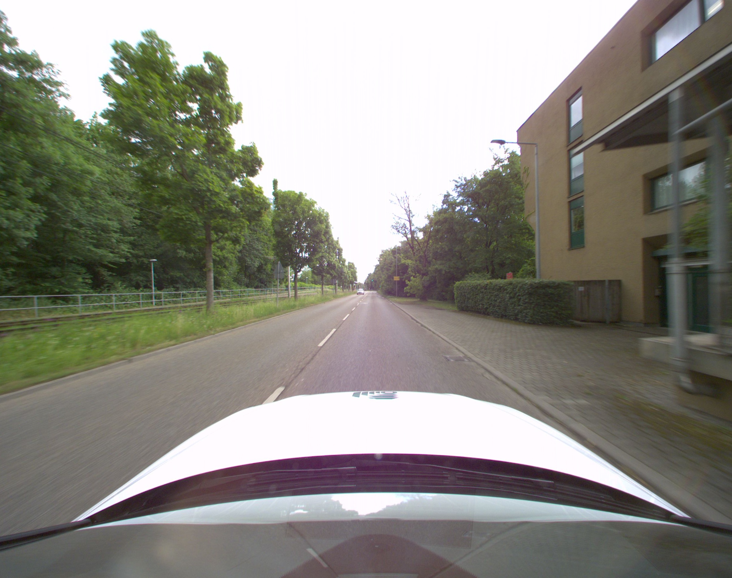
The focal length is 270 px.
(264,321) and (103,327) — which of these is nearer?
(103,327)

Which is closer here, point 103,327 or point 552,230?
point 103,327

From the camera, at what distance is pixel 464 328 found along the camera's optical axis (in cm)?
1040

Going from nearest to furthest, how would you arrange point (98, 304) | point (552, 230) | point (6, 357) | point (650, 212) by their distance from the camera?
point (6, 357) → point (650, 212) → point (552, 230) → point (98, 304)

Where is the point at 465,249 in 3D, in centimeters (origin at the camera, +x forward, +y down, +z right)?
(2250, -307, 775)

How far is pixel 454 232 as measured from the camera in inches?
944

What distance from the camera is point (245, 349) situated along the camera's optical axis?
6.96 m

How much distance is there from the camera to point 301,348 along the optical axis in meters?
7.01

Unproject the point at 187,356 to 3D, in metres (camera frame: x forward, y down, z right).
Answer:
(6.21, 1.55, -4.16)

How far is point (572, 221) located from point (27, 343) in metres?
20.4

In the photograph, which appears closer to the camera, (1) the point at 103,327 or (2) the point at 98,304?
(1) the point at 103,327

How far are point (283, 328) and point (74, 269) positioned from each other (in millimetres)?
24372

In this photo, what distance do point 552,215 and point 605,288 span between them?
629cm

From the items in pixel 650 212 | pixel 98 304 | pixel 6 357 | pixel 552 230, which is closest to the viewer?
pixel 6 357

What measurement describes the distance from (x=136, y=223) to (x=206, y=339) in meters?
18.9

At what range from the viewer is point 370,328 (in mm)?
10484

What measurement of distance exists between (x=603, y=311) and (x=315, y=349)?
1245cm

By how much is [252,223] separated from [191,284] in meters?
23.6

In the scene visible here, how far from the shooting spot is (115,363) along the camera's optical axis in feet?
17.8

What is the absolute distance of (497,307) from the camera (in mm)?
13019

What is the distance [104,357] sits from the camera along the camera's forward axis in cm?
580

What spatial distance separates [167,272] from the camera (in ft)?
90.6

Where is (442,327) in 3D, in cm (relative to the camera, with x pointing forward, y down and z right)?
(1057, 154, 275)
